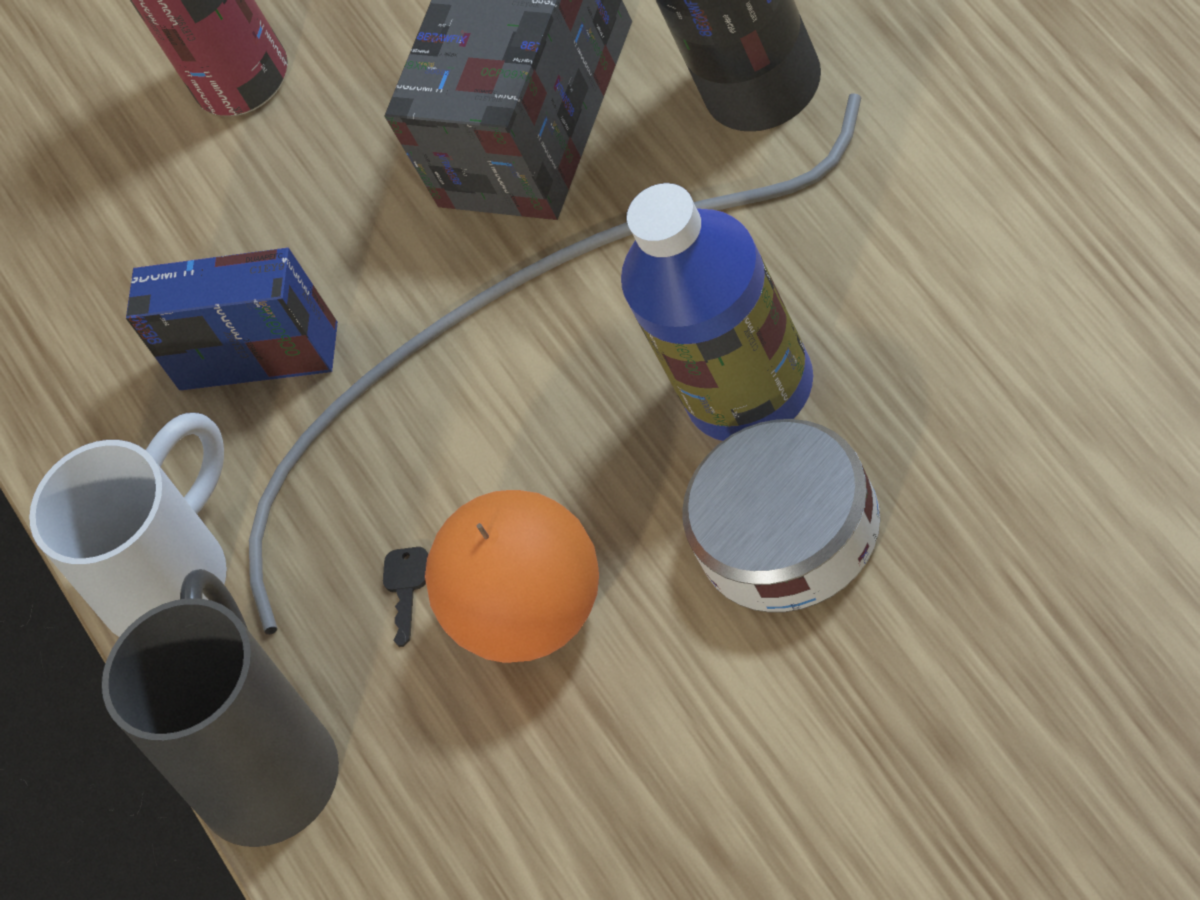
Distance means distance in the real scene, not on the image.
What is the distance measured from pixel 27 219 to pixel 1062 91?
0.54 metres

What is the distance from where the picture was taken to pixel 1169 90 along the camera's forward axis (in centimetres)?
179.8

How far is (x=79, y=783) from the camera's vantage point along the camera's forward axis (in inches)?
103.67

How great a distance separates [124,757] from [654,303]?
3.433 ft

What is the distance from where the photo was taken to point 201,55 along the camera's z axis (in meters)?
1.92

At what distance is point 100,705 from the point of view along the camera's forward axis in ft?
8.73

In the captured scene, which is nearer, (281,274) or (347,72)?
(281,274)

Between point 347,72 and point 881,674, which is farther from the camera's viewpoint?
point 347,72

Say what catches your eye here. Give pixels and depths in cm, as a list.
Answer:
- can [781, 515]: 169.9 cm
- key [404, 585]: 178.0 cm

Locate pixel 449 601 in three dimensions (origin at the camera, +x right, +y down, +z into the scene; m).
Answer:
(-0.067, 0.067, 1.699)

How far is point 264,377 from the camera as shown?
1869 millimetres

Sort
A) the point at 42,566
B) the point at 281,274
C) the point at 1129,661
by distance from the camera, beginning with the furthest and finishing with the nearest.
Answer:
1. the point at 42,566
2. the point at 281,274
3. the point at 1129,661

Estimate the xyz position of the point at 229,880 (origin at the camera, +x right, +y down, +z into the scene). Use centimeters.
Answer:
(-24.8, 28.8, 255.6)

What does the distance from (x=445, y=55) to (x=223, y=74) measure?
150 millimetres

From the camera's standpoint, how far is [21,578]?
2740 mm

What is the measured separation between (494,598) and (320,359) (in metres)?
0.22

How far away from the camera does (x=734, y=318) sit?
5.550 feet

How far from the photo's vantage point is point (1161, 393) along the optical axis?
1713mm
